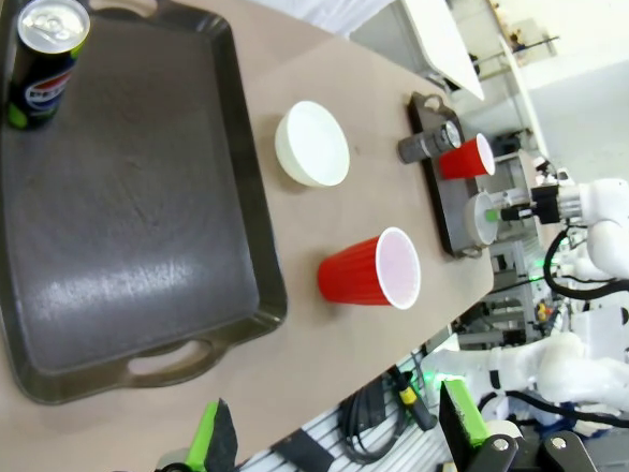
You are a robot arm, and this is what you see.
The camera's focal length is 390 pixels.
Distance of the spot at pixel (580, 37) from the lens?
3426 mm.
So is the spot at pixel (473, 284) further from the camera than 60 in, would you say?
No.
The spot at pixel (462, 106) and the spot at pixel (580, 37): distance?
1840 mm.
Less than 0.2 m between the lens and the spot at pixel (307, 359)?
No.
